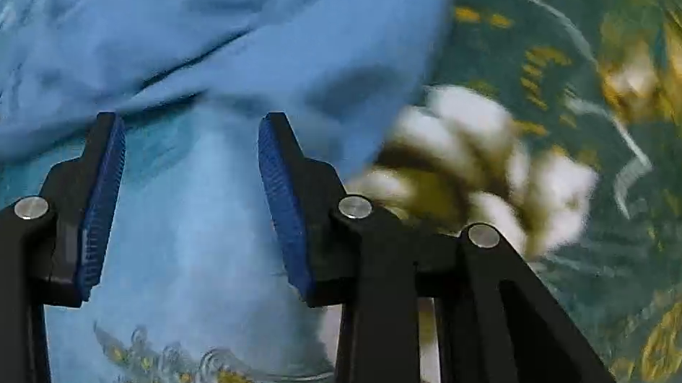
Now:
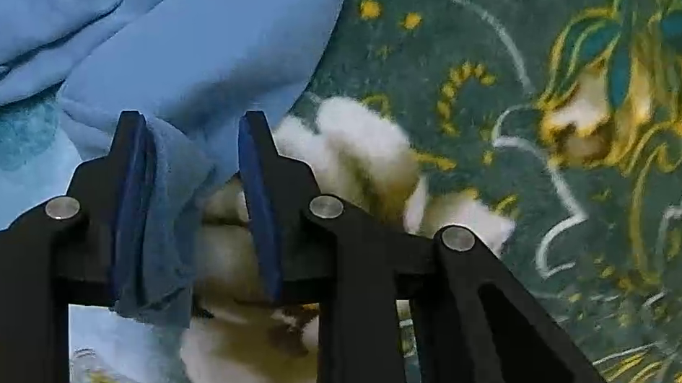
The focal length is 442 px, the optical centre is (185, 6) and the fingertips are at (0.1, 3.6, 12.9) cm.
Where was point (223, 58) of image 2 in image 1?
[351, 59]
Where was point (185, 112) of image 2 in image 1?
[322, 107]
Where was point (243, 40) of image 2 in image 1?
[367, 44]
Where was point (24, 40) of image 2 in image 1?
[162, 59]
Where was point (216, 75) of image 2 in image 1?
[345, 74]
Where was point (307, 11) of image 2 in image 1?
[418, 16]
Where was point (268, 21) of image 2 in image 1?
[387, 26]
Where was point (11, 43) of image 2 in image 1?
[149, 64]
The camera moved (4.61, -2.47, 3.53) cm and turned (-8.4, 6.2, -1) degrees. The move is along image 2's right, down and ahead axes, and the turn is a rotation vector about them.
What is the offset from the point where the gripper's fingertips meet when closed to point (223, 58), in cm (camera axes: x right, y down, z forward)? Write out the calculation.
Same point in image 1: (351, 59)
Lens distortion: too large to triangulate
Depth by eye ≈ 16.0 cm
Right of the camera = (x - centre x) · depth / focal length = (223 - 185) · 16.0 / 442 = 1.4 cm
Down from the camera = (y - centre y) · depth / focal length = (58 - 6) · 16.0 / 442 = 1.9 cm
Offset = (right, down, depth) - fingertips = (1.4, 1.9, 16.0) - (0.1, 3.6, 12.9) = (1.3, -1.7, 3.1) cm
Would the fingertips close on that exact spot? no
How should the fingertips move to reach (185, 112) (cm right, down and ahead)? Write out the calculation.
Same point in image 1: (322, 107)
Lens distortion: too large to triangulate
Depth by eye ≈ 16.1 cm
Right of the camera = (x - centre x) · depth / focal length = (185 - 185) · 16.1 / 442 = 0.0 cm
Down from the camera = (y - centre y) · depth / focal length = (112 - 6) · 16.1 / 442 = 3.9 cm
Offset = (right, down, depth) - fingertips = (0.0, 3.9, 16.1) - (0.1, 3.6, 12.9) = (-0.1, 0.3, 3.2) cm
Would the fingertips close on that exact spot? no
